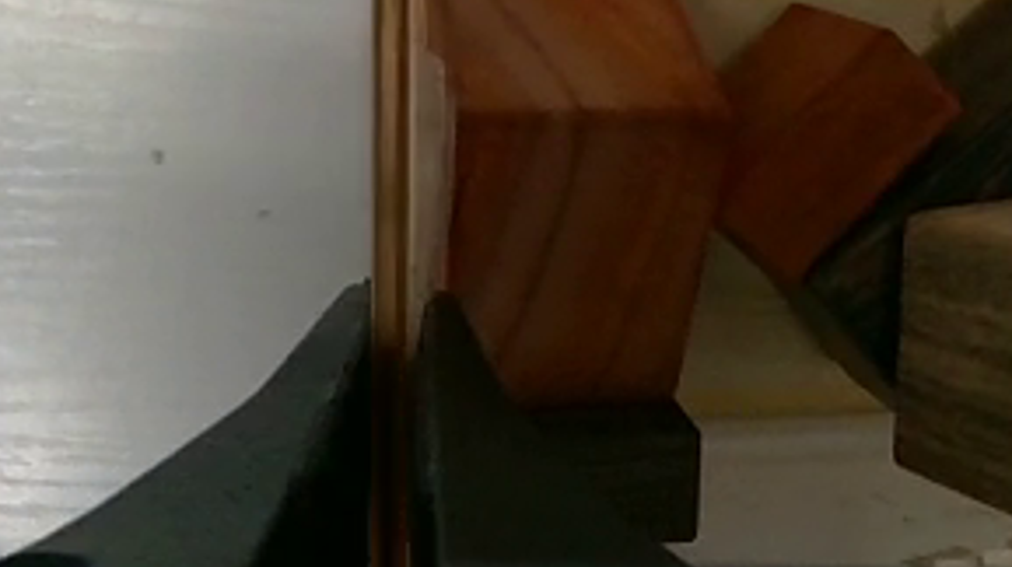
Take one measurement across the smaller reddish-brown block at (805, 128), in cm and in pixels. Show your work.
True size ≈ 2.4 cm
Endpoints: (736, 63), (878, 198)
Size in pixels = √((878 - 736)² + (198 - 63)²) = 196 px
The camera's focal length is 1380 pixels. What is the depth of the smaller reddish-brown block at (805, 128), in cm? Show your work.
Depth = focal length × true size / size in pixels = 1380 × 2.4 / 196 = 16.9 cm
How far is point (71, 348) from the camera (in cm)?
18.1
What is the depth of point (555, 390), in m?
0.142
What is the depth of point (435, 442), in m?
0.097
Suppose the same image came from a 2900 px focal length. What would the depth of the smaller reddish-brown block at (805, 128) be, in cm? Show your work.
Depth = focal length × true size / size in pixels = 2900 × 2.4 / 196 = 35.5 cm
